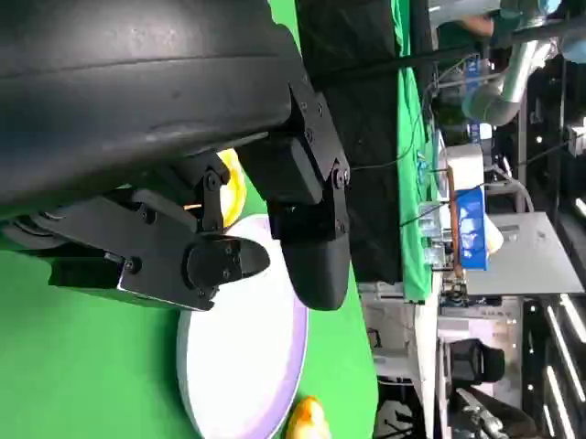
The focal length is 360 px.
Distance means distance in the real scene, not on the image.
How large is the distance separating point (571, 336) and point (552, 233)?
468.2cm

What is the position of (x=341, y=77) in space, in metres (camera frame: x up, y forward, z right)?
(0.335, 0.835, 0.102)

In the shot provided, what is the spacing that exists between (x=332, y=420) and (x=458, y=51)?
0.711 m

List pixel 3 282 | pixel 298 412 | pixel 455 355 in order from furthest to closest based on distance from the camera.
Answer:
1. pixel 455 355
2. pixel 298 412
3. pixel 3 282

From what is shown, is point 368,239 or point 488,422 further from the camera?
point 488,422

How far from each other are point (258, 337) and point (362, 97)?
679 millimetres

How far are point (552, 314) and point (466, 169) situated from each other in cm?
457.1

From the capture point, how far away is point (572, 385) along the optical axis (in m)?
4.578

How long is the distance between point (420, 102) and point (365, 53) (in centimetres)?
31.2

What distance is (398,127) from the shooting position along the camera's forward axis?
85.5 centimetres

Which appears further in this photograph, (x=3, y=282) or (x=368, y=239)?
(x=368, y=239)

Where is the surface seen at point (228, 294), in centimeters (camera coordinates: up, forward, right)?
(-6.3, 31.2, -6.0)

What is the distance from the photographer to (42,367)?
169 millimetres

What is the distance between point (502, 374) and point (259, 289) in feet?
11.028

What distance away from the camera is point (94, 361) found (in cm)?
19.3

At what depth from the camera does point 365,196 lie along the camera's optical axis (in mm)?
972

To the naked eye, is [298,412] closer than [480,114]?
Yes

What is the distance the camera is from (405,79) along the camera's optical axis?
33.01 inches

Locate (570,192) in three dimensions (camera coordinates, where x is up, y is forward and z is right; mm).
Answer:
(433, 5416, 4143)

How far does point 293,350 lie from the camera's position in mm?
385

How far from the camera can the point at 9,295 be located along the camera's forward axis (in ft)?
0.524

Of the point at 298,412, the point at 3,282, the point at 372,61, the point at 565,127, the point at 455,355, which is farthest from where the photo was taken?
the point at 565,127

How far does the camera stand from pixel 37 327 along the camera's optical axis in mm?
168
